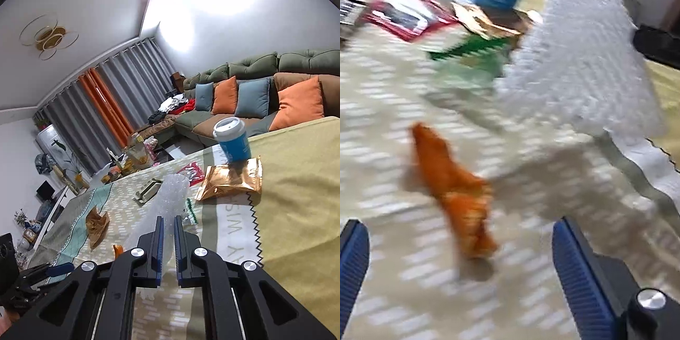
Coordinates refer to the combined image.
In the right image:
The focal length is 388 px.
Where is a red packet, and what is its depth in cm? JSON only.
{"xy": [404, 15], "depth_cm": 32.5}
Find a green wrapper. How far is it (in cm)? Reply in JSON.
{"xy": [473, 53], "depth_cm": 27.4}
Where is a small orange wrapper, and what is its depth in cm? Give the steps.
Location: (457, 190)
Edges: (434, 199), (478, 176)
Apparent size = √((478 - 434)² + (199 - 176)²) = 50 px
True size ≈ 2.5 cm
Distance from the camera = focal length × true size / apparent size = 388 × 2.5 / 50 = 19.4 cm
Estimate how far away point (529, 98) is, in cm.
21.0
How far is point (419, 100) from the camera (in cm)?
24.7
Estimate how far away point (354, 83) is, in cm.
23.9
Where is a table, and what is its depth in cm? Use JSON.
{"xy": [401, 337], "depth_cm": 12.8}
